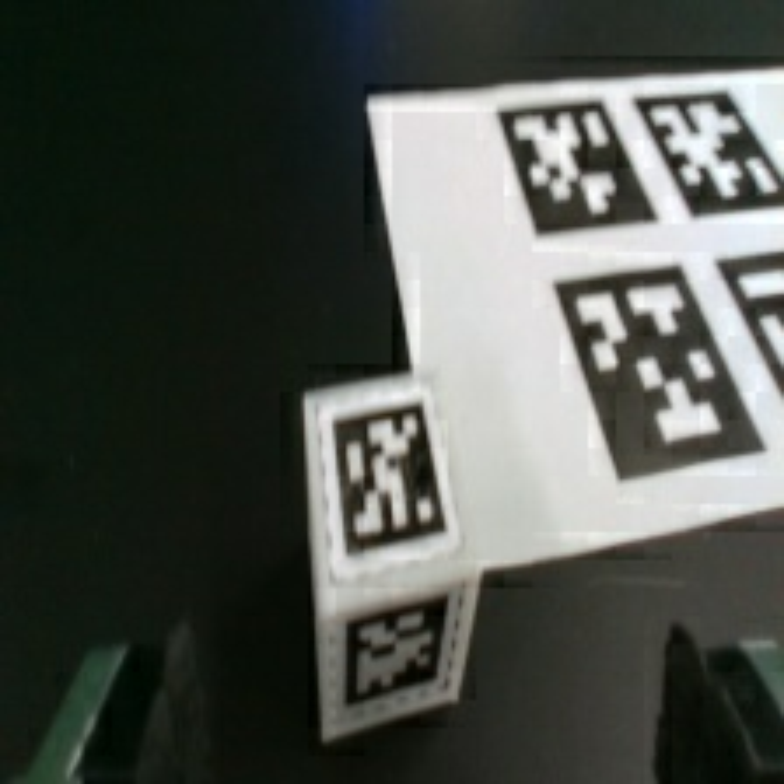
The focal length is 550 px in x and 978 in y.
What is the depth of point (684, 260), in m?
0.194
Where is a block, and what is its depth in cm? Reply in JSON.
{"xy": [397, 568], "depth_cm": 10.2}
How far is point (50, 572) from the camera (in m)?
0.129
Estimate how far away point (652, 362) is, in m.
0.172
